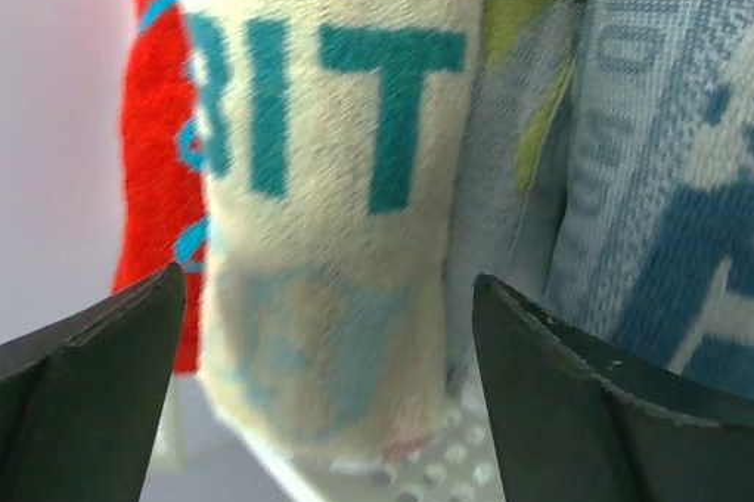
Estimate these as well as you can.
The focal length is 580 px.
Question: how far in front of the tool tip is the red towel seen at (x=161, y=142), along the approach
In metres, please.
Answer: 0.050 metres.

Question: L/R offset to the white perforated basket seen at (x=471, y=496) from the tips, in metres?
Answer: Right by 0.043 metres.

Question: Relative to my gripper, is the red towel seen at (x=161, y=142) on the left or the right?
Answer: Left.

Question: How far to the side of the end effector does the blue-grey towel seen at (x=707, y=157) lie, in metres?
Answer: Right by 0.075 metres.

Question: What's the forward offset of the cream rolled towel seen at (x=322, y=186) from the fingertips along the tool axis, in metres?
Answer: 0.008 metres.

